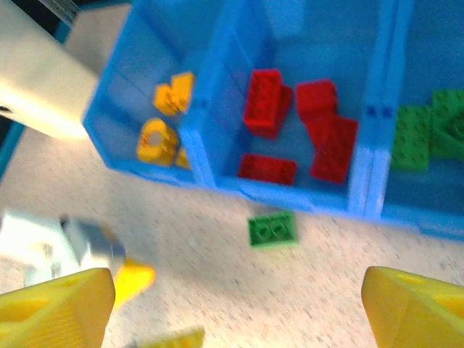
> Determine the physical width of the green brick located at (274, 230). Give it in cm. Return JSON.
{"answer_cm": 3.3}
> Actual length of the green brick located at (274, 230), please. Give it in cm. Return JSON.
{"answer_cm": 4.9}
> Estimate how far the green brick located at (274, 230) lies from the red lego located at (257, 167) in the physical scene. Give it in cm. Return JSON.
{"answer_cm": 7.3}
